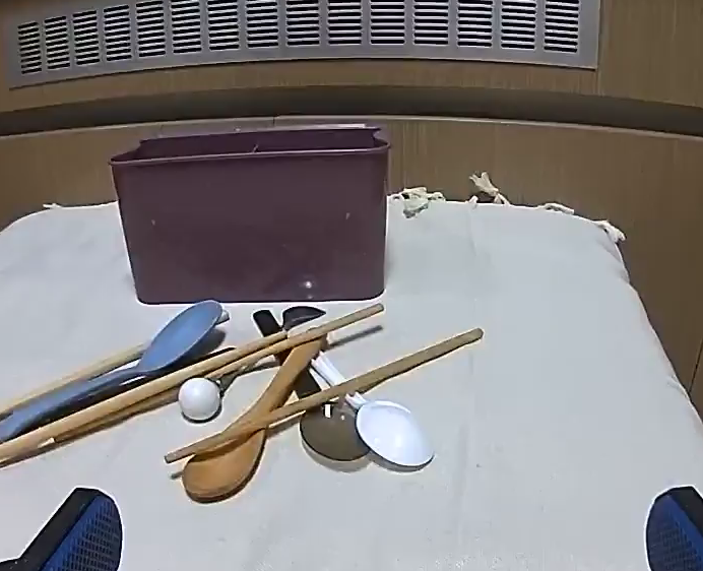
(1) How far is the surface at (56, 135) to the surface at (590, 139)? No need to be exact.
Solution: Roughly 53 centimeters
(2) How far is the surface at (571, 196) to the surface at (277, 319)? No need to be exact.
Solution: Roughly 30 centimeters
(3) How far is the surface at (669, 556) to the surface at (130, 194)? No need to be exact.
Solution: Roughly 38 centimeters
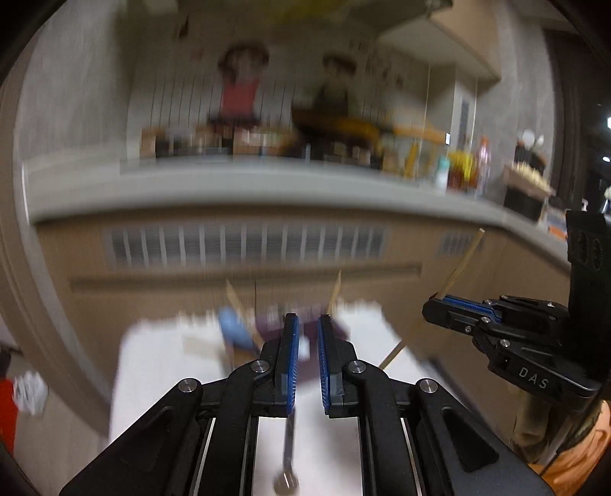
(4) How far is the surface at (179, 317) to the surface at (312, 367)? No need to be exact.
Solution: Roughly 30 centimeters
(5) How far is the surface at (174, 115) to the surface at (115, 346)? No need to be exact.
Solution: Roughly 81 centimeters
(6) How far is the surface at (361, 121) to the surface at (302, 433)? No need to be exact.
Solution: Roughly 69 centimeters
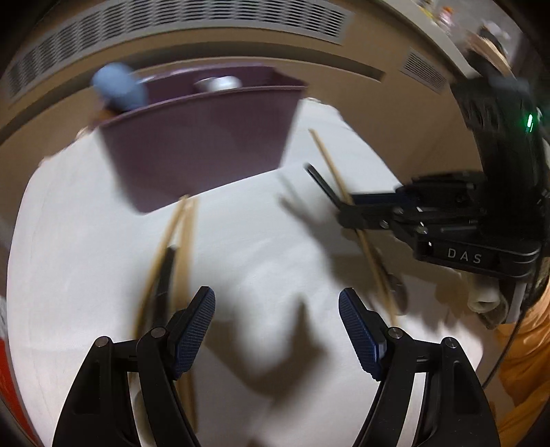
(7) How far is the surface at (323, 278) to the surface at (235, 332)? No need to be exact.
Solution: Roughly 9 centimeters
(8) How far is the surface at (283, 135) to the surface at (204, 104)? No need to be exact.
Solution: Roughly 10 centimeters
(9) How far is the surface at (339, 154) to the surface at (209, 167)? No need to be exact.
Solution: Roughly 19 centimeters
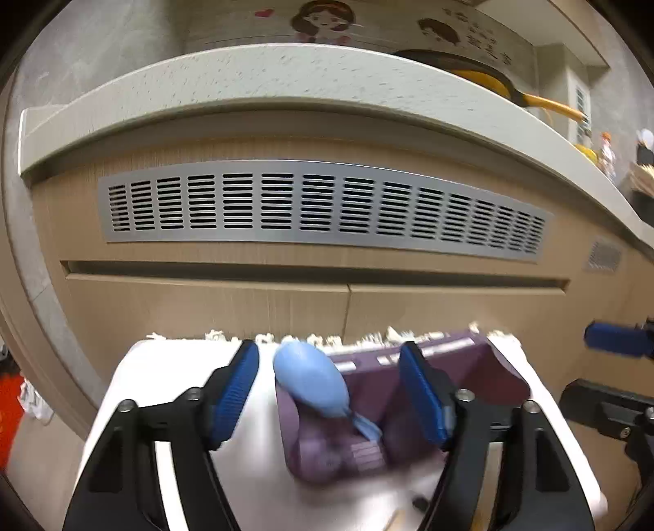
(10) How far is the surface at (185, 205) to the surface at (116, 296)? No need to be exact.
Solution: Roughly 18 centimeters
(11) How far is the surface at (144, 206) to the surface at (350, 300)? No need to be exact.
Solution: Roughly 25 centimeters
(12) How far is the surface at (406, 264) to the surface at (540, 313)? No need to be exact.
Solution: Roughly 33 centimeters
